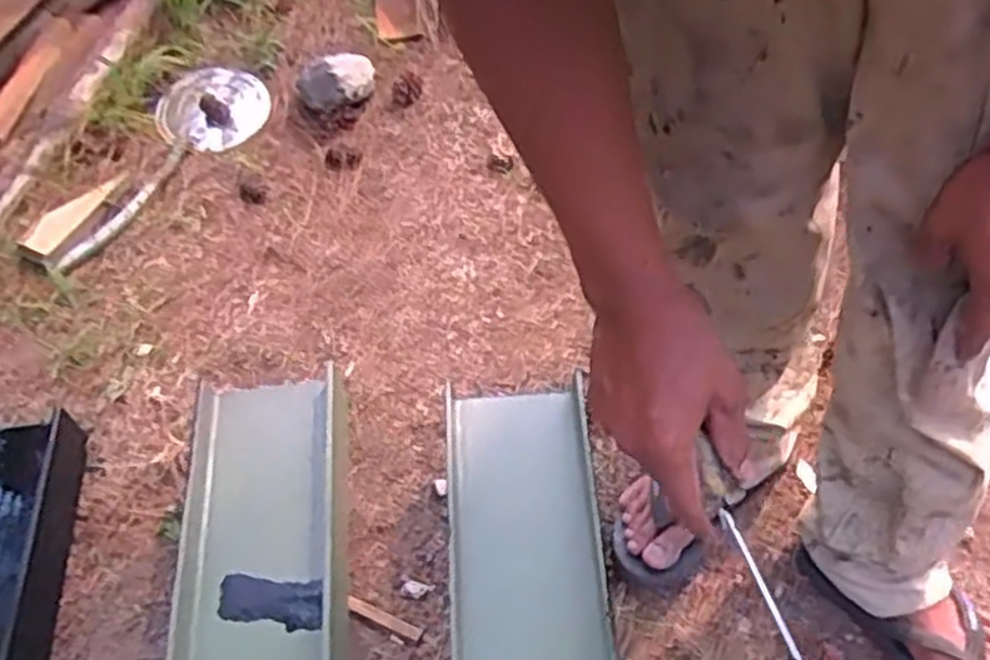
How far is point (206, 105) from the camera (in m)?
1.411
